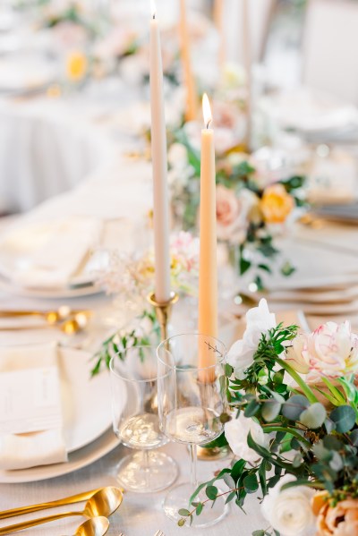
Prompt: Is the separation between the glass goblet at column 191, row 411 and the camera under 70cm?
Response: No

